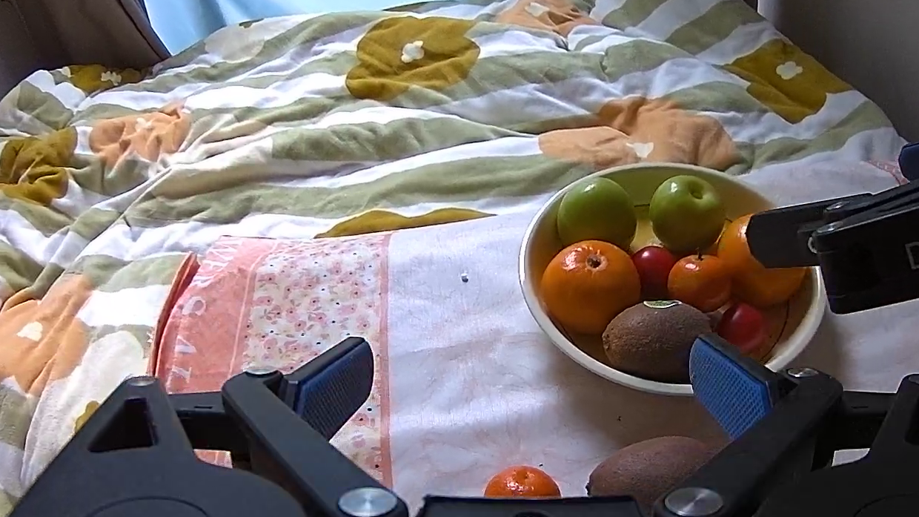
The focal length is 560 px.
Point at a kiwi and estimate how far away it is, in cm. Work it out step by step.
Pixel: (648, 340)
Edge pixels: (642, 376), (666, 300)
Span in the image = √((666 − 642)² + (376 − 300)²) = 80 px
Real span ≈ 4.4 cm
Distance from the camera = focal length × real span ÷ span in the image = 560 × 4.4 ÷ 80 = 30.8 cm
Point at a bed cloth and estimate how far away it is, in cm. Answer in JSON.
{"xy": [356, 123], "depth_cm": 86.4}
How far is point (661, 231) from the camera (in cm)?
36.8
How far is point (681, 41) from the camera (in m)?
1.073
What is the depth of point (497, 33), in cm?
96.8
